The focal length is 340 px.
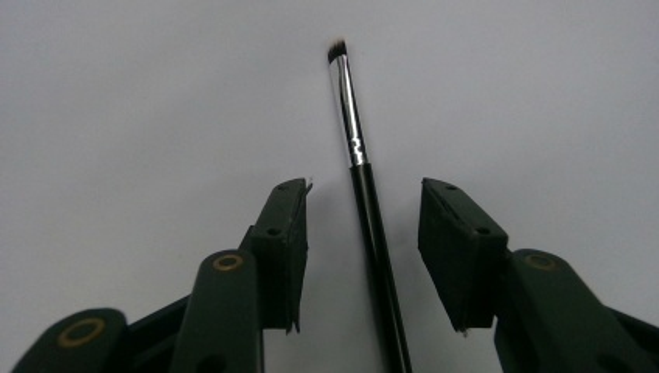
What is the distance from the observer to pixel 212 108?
0.129 m

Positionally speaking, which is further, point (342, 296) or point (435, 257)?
point (342, 296)

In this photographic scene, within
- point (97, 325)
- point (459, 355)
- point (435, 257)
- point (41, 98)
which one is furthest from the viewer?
point (41, 98)

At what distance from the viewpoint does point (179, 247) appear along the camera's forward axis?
0.394 ft

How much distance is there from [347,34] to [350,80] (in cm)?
1.9

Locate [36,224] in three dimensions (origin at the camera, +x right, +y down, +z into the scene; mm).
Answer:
(-108, 14, 123)

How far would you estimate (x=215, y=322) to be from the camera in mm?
55

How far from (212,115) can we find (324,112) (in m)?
0.043

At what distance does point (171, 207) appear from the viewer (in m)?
0.123

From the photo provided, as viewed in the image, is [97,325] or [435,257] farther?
[435,257]

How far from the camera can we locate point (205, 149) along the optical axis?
0.413ft

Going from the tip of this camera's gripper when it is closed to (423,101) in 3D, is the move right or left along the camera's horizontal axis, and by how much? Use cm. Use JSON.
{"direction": "right", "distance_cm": 2.5}

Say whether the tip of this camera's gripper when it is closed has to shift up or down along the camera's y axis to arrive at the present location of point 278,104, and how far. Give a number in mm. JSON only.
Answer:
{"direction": "up", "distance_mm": 38}

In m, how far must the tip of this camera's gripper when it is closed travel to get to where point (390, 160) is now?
0.023

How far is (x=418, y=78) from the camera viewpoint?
12.8 cm

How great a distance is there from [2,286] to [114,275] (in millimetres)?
40

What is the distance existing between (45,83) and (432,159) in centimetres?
15.3

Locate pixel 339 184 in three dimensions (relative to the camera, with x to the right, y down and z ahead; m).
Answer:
(0.003, -0.001, 0.122)

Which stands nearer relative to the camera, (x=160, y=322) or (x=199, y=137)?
(x=160, y=322)

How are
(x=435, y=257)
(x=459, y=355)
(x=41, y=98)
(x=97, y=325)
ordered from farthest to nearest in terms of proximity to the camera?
(x=41, y=98), (x=459, y=355), (x=435, y=257), (x=97, y=325)

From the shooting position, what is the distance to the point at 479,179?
0.121m

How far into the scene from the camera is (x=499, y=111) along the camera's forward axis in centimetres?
12.5

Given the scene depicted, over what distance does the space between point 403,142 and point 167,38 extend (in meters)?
0.102

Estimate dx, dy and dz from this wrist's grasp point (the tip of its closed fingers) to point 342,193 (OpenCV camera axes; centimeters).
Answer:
(-0.5, -0.5, 0.8)

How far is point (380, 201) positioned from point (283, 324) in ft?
0.194

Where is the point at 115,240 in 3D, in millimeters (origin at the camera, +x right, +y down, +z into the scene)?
(-78, 19, 121)

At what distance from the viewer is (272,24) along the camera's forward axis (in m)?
0.134
